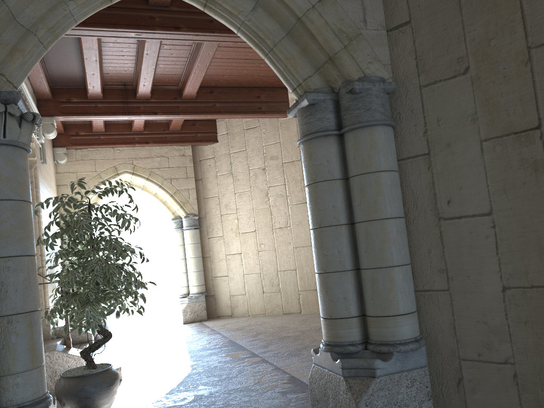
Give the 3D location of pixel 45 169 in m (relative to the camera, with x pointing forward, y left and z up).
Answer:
(5.98, 2.88, 0.71)

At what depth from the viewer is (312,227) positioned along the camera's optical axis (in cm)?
245

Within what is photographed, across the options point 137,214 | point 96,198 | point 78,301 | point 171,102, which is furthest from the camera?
point 137,214

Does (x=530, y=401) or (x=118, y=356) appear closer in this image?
(x=530, y=401)

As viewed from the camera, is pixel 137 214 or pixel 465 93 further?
pixel 137 214

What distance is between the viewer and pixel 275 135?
749 centimetres

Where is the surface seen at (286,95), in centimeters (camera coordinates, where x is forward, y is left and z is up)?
(680, -20, 188)

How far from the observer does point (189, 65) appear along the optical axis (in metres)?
5.53

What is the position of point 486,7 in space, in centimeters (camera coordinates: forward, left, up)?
(214, -98, 99)

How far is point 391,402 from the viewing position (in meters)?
2.18

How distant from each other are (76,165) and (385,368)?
21.2 ft

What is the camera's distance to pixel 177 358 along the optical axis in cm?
485

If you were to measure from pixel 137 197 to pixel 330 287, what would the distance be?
7689 mm

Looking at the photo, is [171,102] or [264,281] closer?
[171,102]

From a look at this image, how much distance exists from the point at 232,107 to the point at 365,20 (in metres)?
4.33

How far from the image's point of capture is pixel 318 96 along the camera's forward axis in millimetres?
2386

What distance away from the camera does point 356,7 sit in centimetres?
237

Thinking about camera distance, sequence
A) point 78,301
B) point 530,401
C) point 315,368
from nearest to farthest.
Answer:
point 530,401
point 315,368
point 78,301

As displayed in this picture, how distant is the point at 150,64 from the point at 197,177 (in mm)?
3154

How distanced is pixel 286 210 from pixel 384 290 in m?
5.19

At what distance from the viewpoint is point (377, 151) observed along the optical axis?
2.29 m

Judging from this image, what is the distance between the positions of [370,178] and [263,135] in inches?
215

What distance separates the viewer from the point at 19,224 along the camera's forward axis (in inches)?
76.5
